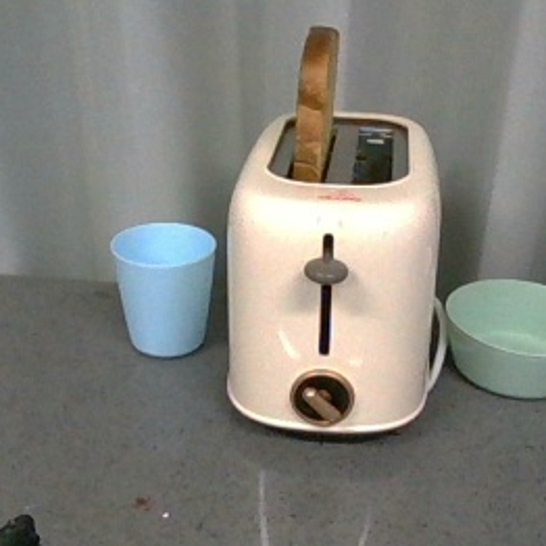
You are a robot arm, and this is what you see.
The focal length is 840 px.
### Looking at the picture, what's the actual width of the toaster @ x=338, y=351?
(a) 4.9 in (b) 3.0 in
(a) 4.9 in

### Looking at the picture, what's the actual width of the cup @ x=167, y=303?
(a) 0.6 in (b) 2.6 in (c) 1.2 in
(b) 2.6 in

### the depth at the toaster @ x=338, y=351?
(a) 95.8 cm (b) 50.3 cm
(b) 50.3 cm

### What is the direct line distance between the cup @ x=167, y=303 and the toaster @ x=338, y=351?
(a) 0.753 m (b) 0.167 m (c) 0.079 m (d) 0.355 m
(b) 0.167 m

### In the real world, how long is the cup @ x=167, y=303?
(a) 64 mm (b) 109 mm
(b) 109 mm

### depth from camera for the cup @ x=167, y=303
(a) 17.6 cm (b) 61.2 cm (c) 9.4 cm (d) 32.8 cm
(b) 61.2 cm

